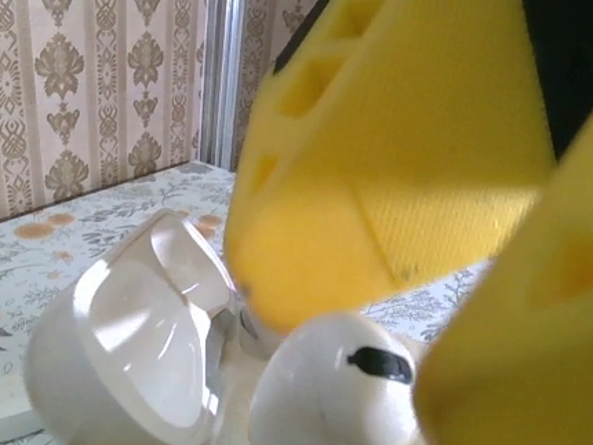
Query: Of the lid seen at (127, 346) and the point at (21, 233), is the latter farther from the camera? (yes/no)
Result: yes
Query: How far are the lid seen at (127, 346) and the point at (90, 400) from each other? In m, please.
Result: 0.009
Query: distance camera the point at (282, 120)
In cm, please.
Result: 7.6
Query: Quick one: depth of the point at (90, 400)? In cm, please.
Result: 4.7
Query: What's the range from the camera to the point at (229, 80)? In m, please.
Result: 0.863
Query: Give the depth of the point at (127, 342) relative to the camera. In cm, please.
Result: 5.6
